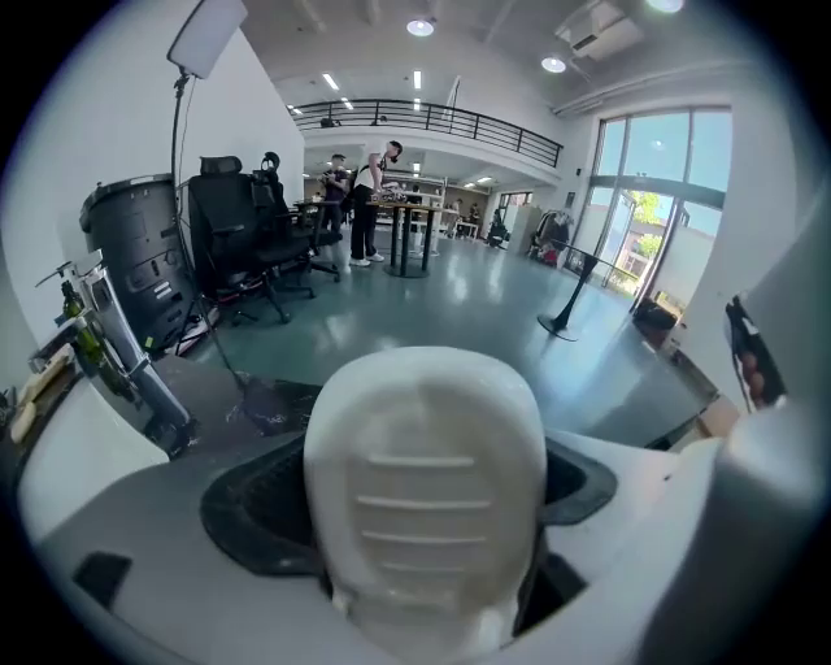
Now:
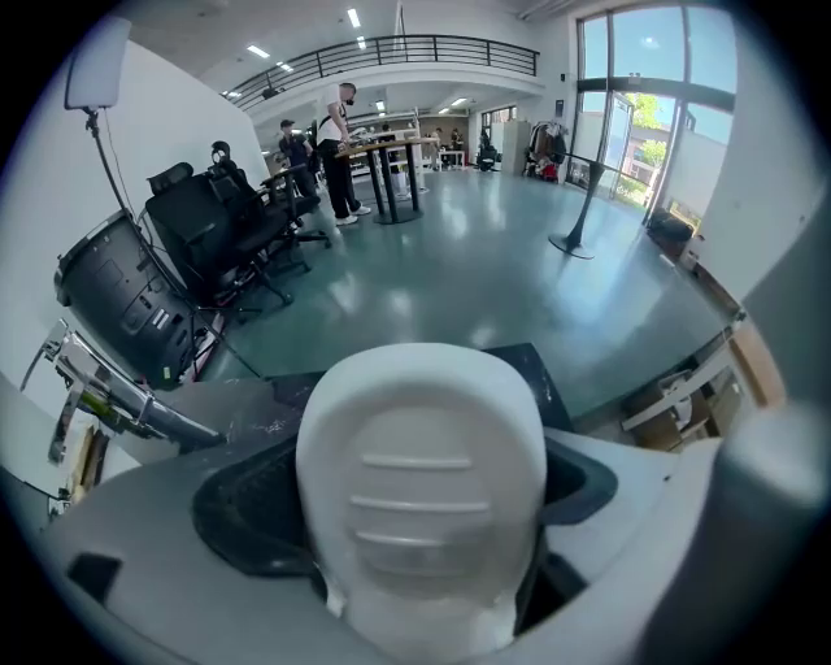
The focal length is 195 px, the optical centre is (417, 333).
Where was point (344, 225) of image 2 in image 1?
[356, 266]
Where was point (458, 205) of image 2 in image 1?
[462, 274]
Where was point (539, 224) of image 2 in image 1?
[532, 303]
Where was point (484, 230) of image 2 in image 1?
[481, 300]
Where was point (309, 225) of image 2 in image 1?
[325, 256]
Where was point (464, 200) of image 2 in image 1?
[468, 270]
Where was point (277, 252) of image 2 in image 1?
[288, 271]
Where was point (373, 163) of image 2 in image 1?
[397, 217]
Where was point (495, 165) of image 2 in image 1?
[503, 243]
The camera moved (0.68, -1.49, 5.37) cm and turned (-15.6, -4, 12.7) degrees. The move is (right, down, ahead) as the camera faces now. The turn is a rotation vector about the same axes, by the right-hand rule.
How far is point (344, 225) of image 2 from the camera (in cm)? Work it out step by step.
Match in image 1: (356, 266)
Lens distortion: too large to triangulate
Depth ≈ 210.3 cm
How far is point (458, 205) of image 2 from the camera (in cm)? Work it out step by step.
Match in image 1: (462, 274)
Lens distortion: too large to triangulate
Depth ≈ 225.5 cm
